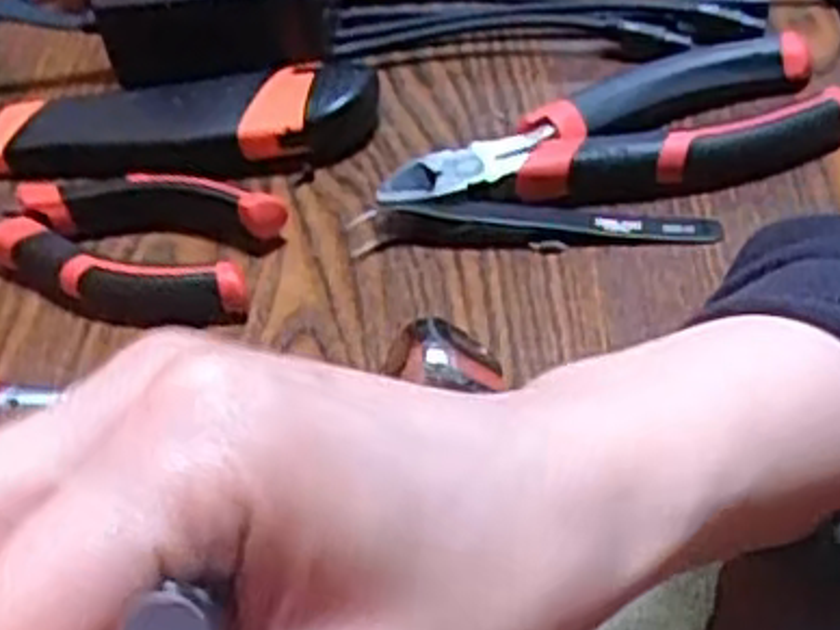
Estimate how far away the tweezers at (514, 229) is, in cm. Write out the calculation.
Edge pixels: (350, 229), (720, 222)
Real size across the view ~ 11.9 cm
Apparent size = sqrt((720 - 350)**2 + (229 - 222)**2) = 370 px
Focal length ~ 1210 px
Distance = focal length * real size / apparent size = 1210 * 11.9 / 370 = 38.9 cm
